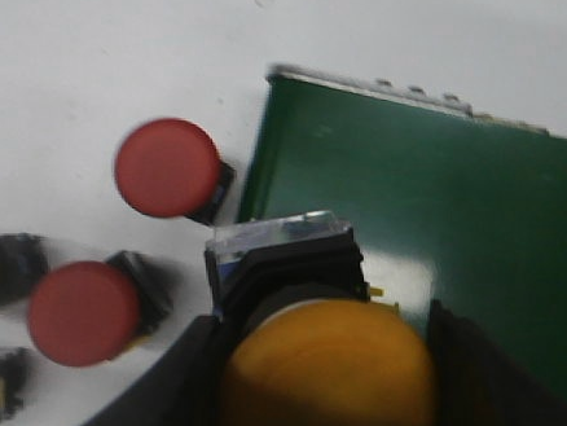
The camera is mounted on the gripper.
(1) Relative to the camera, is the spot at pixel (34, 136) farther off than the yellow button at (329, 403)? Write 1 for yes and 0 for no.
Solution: 1
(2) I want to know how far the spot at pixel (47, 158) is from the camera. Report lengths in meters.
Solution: 0.309 meters.
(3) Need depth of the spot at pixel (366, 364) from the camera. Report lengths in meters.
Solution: 0.104 meters.
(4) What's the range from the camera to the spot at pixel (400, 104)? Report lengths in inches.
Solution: 9.6 inches.
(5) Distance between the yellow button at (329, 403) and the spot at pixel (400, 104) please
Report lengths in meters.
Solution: 0.163 meters.
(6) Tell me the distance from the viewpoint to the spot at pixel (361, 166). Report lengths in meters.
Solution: 0.242 meters.
